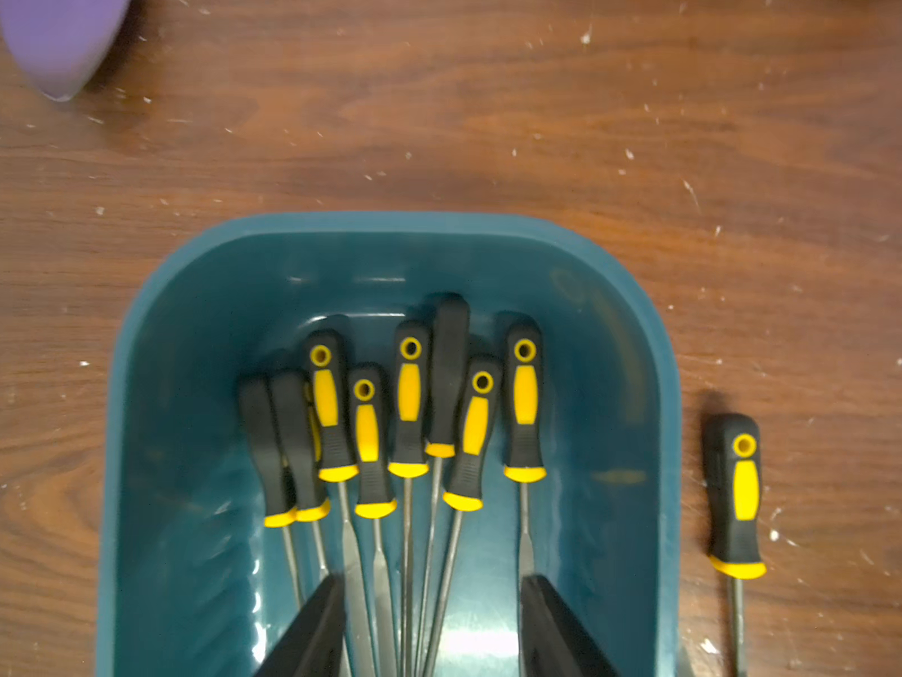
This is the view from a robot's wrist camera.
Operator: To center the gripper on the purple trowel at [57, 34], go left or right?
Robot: Left.
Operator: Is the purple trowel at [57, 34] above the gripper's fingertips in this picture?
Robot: Yes.
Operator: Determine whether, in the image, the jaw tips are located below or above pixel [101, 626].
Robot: Above.
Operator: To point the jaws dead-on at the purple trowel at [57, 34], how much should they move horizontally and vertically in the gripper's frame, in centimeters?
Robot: 17.2 centimeters to the left, 13.7 centimeters up.
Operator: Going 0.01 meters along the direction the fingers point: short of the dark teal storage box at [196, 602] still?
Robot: Yes.
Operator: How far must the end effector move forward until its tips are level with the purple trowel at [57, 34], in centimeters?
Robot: About 16.1 centimeters.
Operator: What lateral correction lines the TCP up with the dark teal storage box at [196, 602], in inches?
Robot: 3.5 inches to the left.
